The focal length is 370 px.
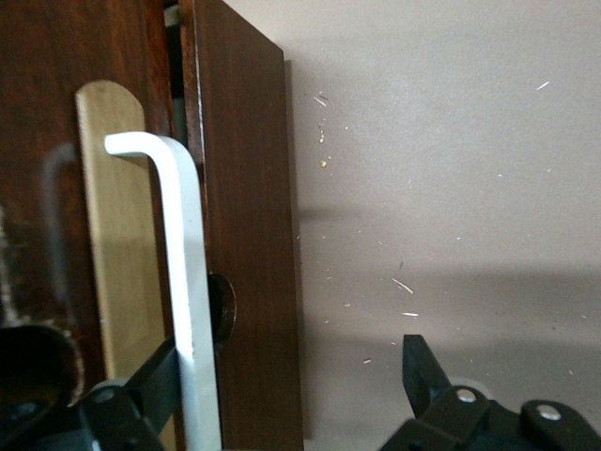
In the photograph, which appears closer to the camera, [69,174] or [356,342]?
[69,174]

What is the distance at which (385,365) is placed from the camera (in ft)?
0.881

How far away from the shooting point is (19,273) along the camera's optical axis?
110mm

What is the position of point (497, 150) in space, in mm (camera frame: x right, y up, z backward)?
(121, 49, -226)

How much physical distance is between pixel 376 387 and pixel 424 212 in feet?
0.447

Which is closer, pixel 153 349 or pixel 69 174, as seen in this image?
pixel 69 174

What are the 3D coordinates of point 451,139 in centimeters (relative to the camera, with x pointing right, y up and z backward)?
(9.6, 5.8, -23.4)

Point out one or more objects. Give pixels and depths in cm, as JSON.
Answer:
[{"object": "handle", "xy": [183, 272], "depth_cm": 13.2}]

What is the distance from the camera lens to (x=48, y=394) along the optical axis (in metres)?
0.117

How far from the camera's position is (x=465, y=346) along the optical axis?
24.6cm

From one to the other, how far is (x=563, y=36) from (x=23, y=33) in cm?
25.9

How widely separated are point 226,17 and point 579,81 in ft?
0.662

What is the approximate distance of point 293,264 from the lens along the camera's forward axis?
0.905 feet

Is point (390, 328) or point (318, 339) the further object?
point (318, 339)

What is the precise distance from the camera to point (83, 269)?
128 mm

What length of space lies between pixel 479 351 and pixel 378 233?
0.104 metres

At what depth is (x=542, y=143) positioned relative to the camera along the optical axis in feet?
0.710

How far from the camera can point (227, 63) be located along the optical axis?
0.194m
